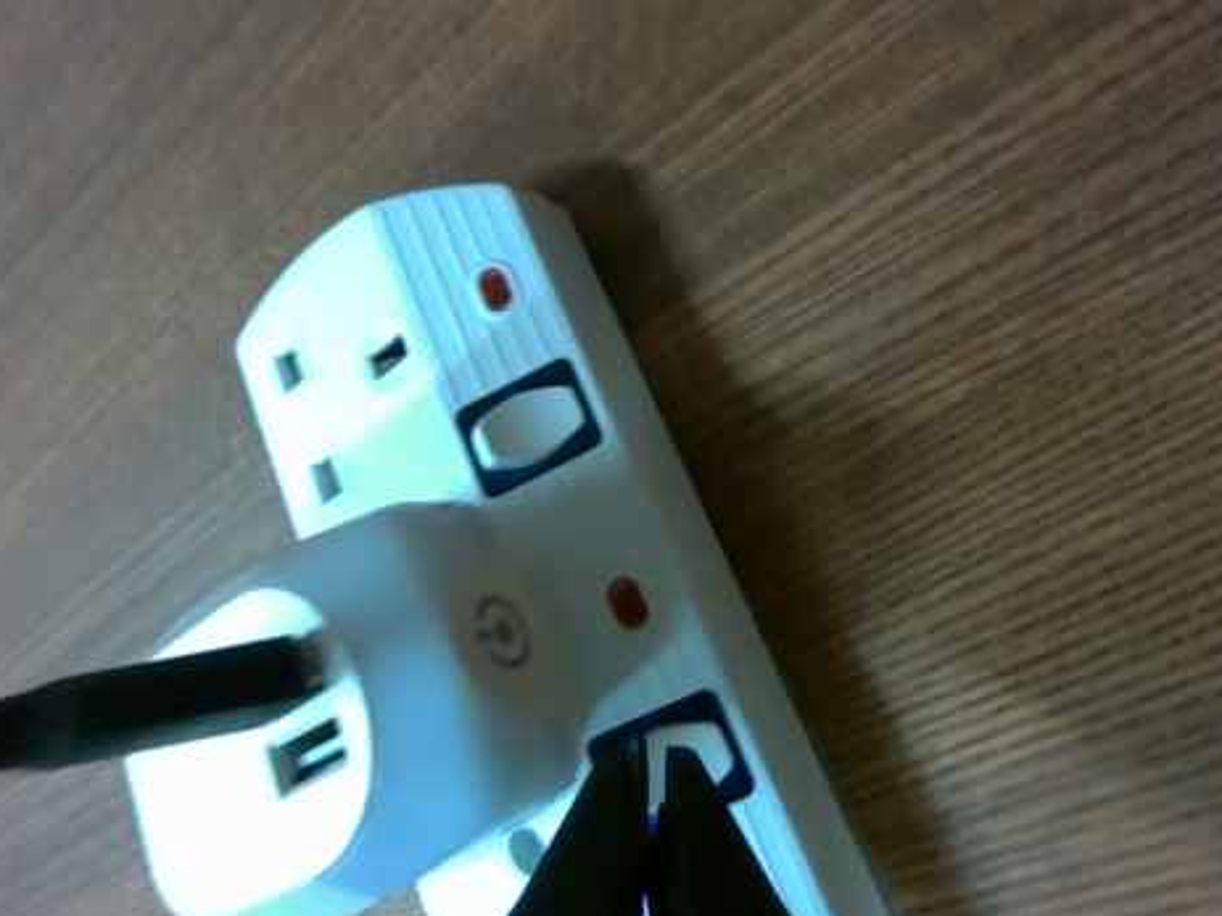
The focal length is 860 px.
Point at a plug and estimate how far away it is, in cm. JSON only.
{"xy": [304, 809], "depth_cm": 9.9}
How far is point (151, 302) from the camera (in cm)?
21.6
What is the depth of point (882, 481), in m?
0.12
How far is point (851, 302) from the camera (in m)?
0.13
